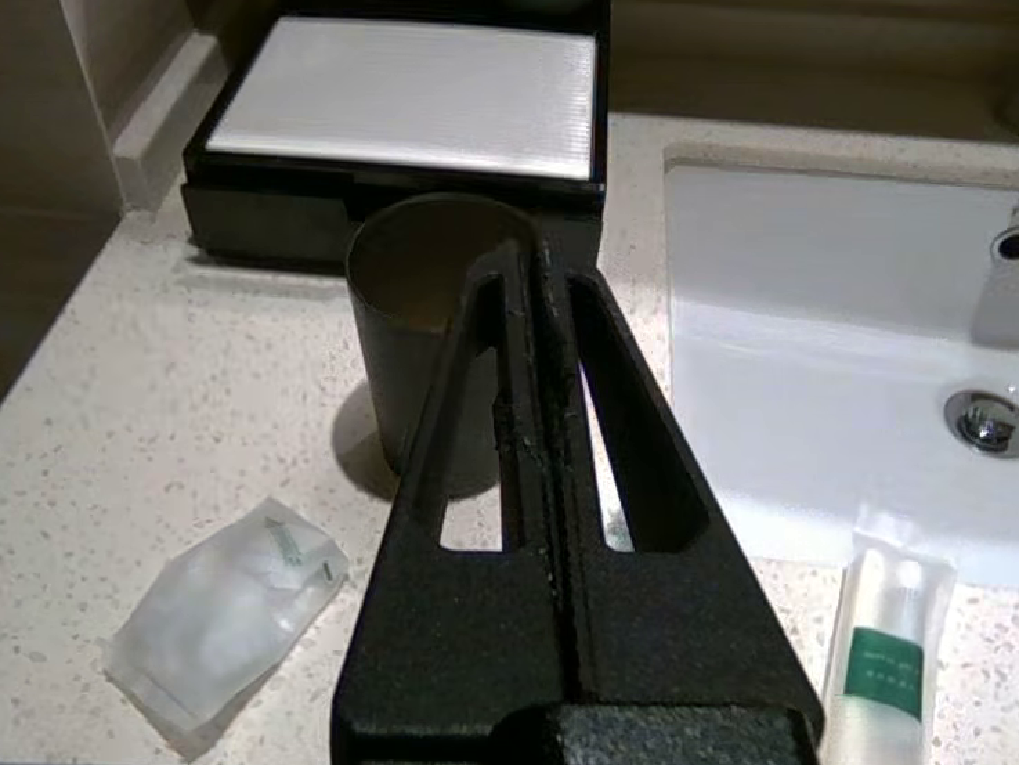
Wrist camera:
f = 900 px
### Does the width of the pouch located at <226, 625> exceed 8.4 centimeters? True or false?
False

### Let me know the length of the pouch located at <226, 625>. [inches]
Roughly 3.5 inches.

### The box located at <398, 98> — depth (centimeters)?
The depth is 48.2 centimeters.

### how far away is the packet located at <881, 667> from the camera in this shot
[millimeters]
315 millimeters, roughly.

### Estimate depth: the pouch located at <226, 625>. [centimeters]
That's 32.3 centimeters.

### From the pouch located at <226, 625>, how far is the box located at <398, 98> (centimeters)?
Looks like 28.3 centimeters.

